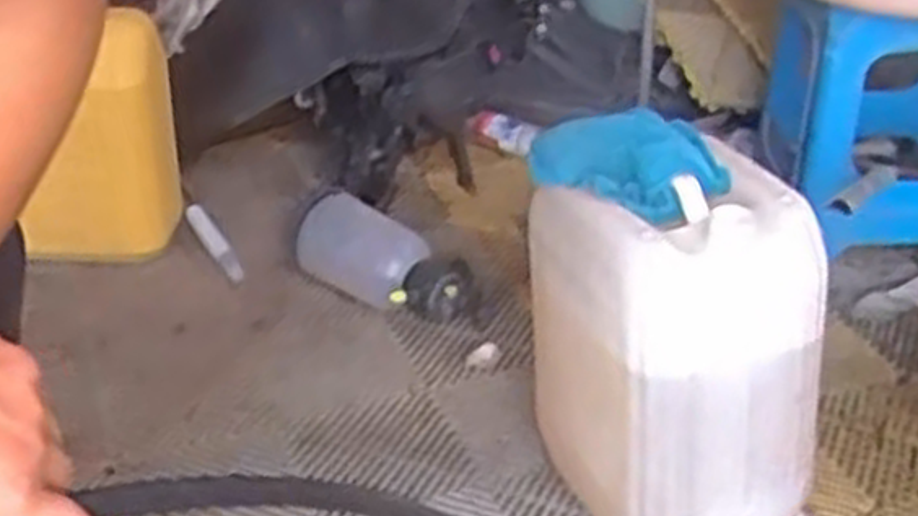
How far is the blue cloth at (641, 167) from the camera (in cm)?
126.0
